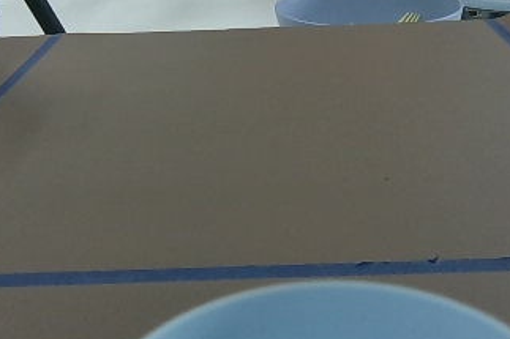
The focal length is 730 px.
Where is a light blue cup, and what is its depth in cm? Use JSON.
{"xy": [346, 3], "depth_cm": 85.2}
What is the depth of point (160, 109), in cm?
49.3
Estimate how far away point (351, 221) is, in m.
0.35
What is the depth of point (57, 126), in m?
0.47
